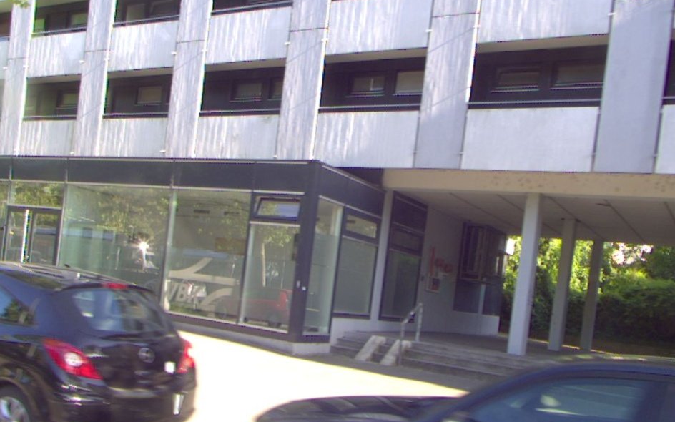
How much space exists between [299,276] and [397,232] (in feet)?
15.8

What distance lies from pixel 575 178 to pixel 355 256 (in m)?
20.6

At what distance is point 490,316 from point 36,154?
17.5 metres

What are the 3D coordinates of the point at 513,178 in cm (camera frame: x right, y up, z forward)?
(416, 70, 1716)

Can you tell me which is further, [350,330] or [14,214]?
[14,214]

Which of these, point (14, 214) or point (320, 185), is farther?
point (14, 214)

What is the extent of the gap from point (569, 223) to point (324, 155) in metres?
7.44

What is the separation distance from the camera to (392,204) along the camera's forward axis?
63.0ft

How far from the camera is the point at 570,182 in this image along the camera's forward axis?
16516 mm

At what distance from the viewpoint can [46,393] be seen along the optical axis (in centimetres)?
483

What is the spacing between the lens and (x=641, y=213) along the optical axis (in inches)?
709

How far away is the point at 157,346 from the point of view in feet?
18.4

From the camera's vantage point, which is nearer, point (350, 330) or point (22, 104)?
point (350, 330)

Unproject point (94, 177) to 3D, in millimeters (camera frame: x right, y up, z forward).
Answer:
(-6606, 847, 19181)

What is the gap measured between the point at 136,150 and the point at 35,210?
3.39 meters

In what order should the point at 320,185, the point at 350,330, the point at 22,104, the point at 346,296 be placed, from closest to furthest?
the point at 320,185
the point at 350,330
the point at 22,104
the point at 346,296

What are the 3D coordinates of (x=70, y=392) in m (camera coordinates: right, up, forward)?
(-1.91, -1.24, 4.86)

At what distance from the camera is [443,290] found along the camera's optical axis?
22.9 metres

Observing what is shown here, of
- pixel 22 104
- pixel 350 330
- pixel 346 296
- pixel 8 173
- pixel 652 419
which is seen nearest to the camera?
pixel 652 419

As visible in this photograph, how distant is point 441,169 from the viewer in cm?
1809

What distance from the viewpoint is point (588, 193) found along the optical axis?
16273mm

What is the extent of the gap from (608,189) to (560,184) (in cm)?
105

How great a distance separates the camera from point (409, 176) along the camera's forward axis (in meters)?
18.5
